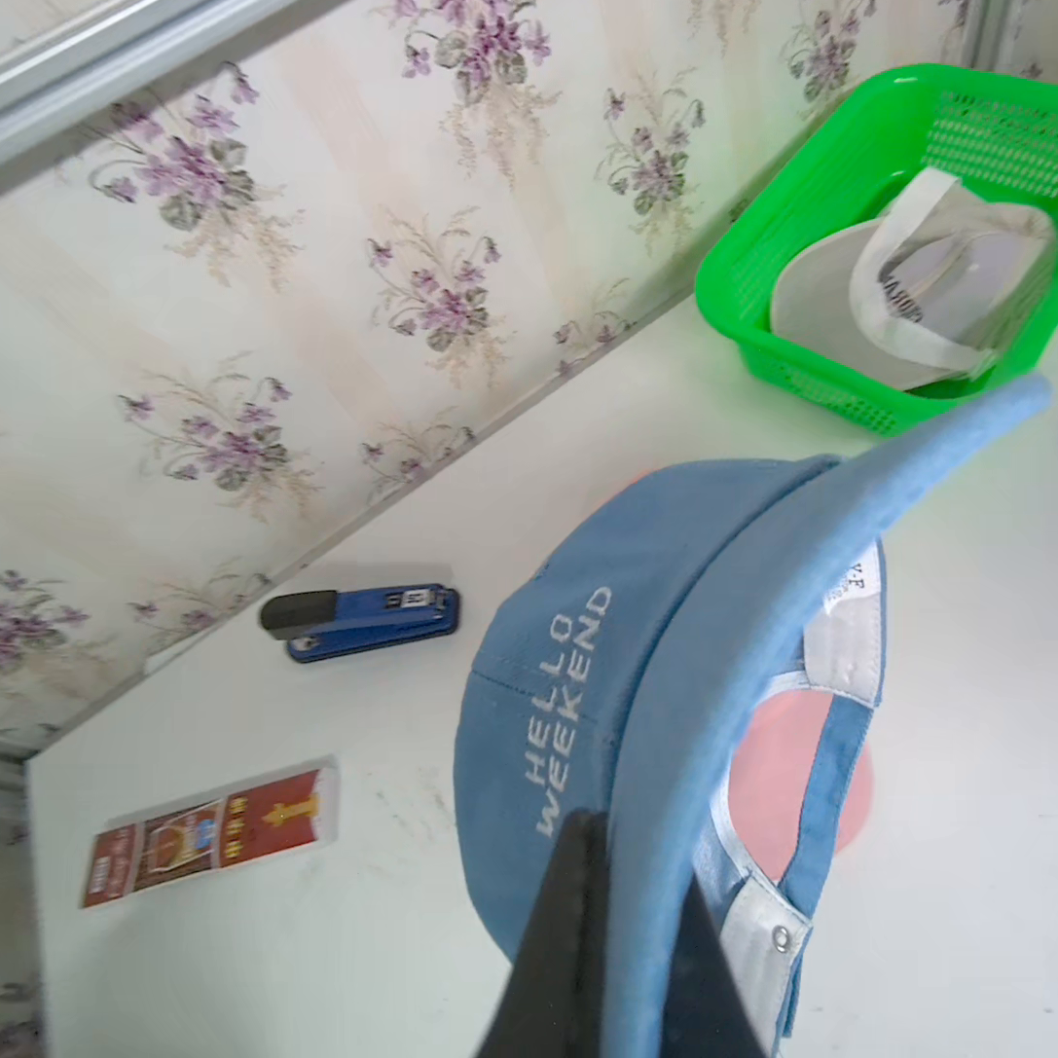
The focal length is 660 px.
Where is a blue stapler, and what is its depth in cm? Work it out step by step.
Position in the image: (329, 624)
Opposite edges: (268, 632), (459, 606)
Size in pixels = √((459 − 268)² + (632 − 606)²) = 193 px
Actual size ≈ 14.9 cm
Depth = focal length × actual size / size in pixels = 660 × 14.9 / 193 = 51.0 cm
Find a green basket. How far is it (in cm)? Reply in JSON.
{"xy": [1042, 145], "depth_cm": 61.9}
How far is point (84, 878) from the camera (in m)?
0.506
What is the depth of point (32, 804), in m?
0.550
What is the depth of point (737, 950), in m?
0.153
